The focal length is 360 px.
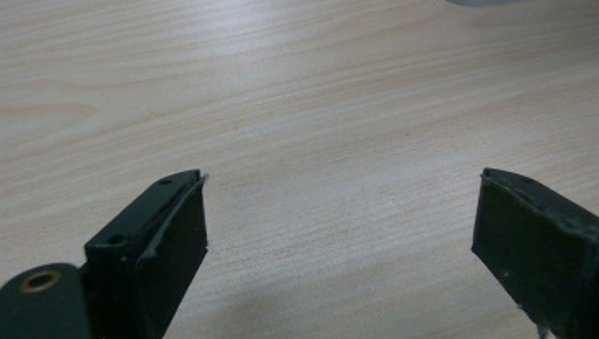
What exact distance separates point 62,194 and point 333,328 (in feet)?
0.402

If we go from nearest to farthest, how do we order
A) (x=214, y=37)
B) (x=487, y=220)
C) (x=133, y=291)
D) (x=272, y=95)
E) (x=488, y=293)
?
(x=133, y=291) → (x=487, y=220) → (x=488, y=293) → (x=272, y=95) → (x=214, y=37)

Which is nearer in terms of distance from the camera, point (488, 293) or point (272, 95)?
point (488, 293)

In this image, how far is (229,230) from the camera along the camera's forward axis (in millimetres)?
143

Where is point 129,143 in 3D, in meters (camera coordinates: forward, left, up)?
(0.165, 0.077, 0.012)

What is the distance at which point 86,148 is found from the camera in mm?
164

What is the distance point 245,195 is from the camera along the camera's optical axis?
15.1 centimetres

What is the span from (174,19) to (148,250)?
18.0 centimetres

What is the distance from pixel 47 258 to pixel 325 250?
0.105m

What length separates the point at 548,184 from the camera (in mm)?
150

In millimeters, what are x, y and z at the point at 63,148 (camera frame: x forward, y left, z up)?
(164, 106, 10)

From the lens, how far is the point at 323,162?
15.8 cm

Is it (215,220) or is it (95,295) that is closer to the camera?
(95,295)

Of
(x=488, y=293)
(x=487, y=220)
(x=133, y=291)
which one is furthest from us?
(x=488, y=293)

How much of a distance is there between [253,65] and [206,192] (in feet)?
0.251

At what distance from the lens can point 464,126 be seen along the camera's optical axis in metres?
0.167

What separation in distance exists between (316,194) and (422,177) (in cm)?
4.7

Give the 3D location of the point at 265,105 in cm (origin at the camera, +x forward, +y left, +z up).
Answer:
(17.6, 1.6, 3.2)

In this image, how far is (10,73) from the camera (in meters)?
0.189

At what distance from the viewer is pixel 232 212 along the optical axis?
147mm

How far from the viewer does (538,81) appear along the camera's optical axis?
178 mm

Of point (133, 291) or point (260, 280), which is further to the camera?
point (260, 280)

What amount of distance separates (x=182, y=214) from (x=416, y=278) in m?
0.091
